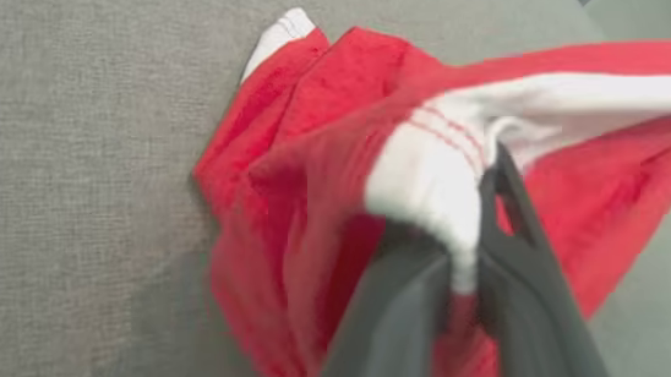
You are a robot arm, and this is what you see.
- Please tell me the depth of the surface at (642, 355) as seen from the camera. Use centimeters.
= 39.5
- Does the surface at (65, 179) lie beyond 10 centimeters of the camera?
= yes
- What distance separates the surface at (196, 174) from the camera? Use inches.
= 9.7
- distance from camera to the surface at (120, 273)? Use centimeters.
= 21.8
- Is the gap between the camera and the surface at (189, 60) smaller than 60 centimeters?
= yes
